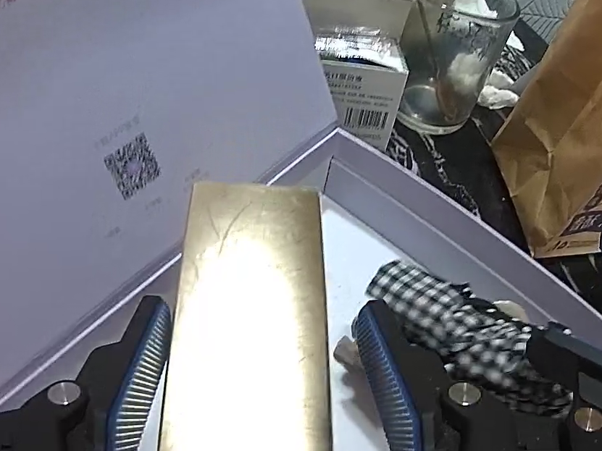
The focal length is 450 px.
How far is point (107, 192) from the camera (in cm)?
15.9
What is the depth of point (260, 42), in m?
0.190
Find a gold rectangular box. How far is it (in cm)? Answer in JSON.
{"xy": [247, 377], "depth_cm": 10.9}
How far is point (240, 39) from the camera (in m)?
0.183
